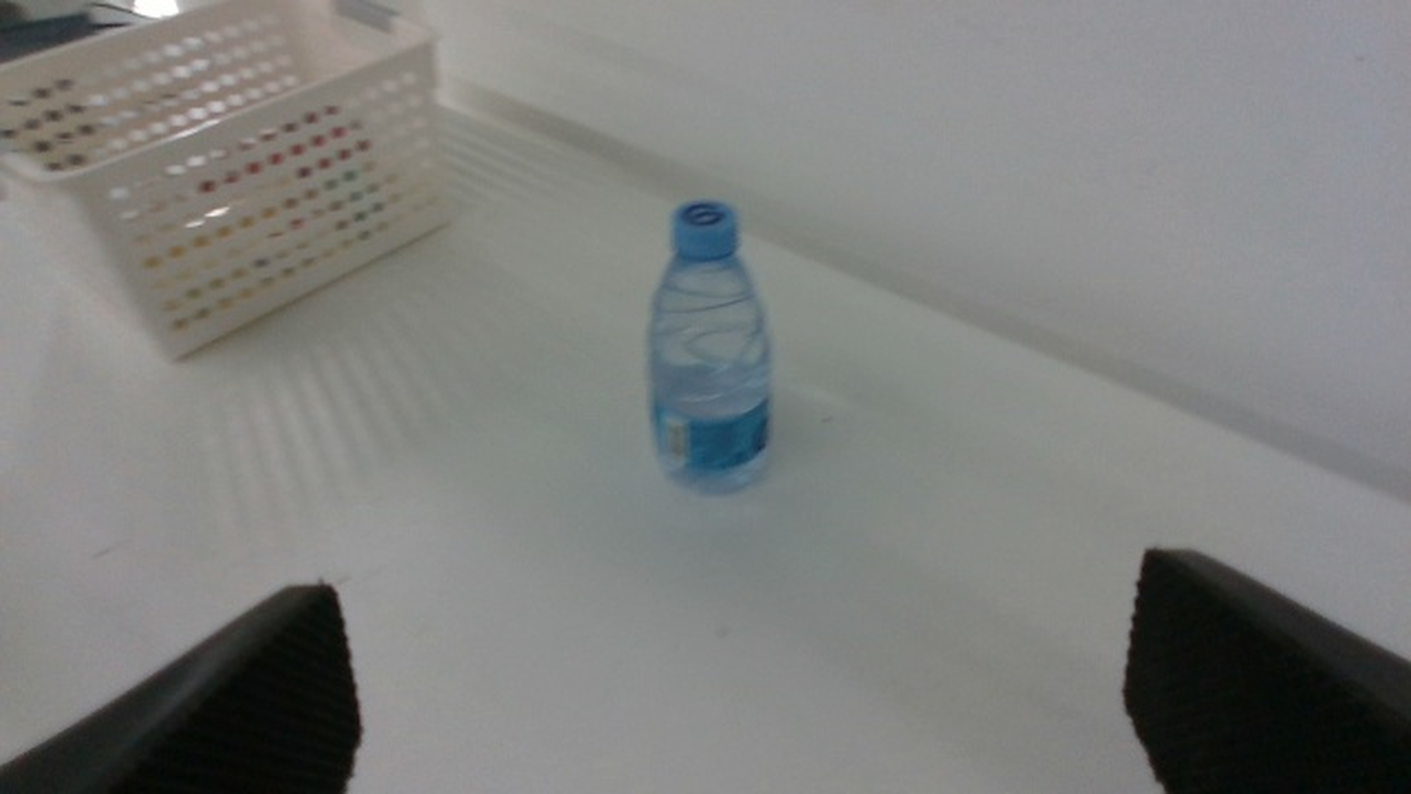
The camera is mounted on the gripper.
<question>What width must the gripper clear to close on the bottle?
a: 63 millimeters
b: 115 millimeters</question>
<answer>a: 63 millimeters</answer>
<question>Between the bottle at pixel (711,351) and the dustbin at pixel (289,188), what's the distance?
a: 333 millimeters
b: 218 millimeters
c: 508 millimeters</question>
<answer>a: 333 millimeters</answer>
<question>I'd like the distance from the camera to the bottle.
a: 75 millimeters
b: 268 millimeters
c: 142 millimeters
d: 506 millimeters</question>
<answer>d: 506 millimeters</answer>
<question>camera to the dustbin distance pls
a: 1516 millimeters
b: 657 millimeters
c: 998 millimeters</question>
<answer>b: 657 millimeters</answer>
